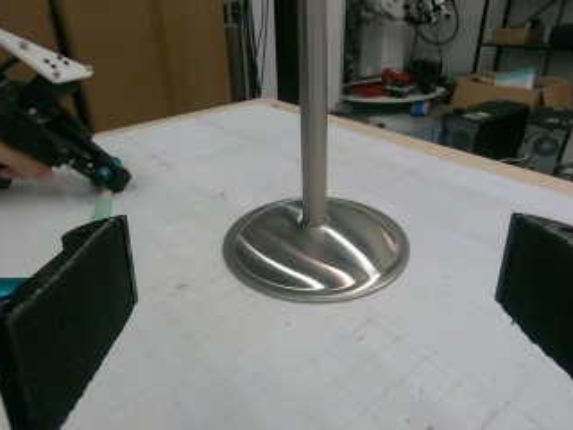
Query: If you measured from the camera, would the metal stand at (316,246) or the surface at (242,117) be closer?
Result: The closer one is the metal stand at (316,246).
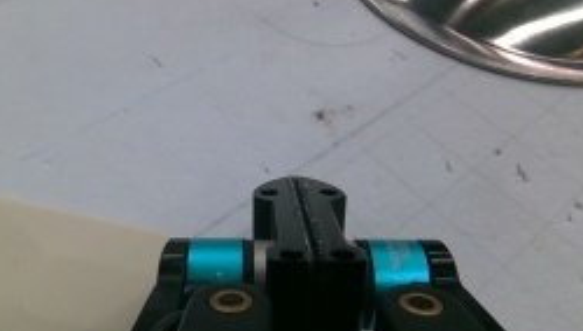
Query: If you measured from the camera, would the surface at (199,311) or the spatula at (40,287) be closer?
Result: The closer one is the surface at (199,311).
